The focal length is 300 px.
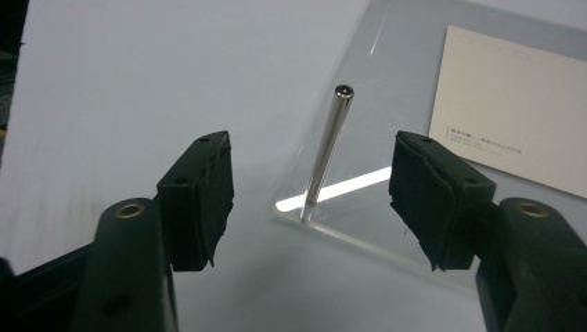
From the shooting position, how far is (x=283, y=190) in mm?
147

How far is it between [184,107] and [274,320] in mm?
122

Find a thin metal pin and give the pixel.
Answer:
[330,148]

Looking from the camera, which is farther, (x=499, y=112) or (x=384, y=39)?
(x=384, y=39)

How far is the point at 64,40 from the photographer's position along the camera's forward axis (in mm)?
197

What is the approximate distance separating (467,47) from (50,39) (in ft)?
0.960

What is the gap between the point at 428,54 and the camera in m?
0.216

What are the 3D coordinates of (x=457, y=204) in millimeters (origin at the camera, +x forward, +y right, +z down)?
(74, 41, 9)

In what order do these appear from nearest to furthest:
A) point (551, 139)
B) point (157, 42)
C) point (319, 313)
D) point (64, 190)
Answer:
point (319, 313)
point (64, 190)
point (551, 139)
point (157, 42)

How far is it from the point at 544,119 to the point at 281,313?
196 mm

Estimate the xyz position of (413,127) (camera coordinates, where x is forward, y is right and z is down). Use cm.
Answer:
(17.5, 7.0, -2.2)

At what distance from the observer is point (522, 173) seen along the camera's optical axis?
16.2cm

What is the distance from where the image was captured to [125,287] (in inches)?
2.00

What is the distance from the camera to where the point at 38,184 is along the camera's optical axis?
0.140 metres

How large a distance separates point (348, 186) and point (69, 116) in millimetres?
154

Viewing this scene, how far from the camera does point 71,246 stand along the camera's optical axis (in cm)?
12.6

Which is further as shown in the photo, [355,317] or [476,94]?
[476,94]

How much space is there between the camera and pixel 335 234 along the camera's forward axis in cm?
13.6
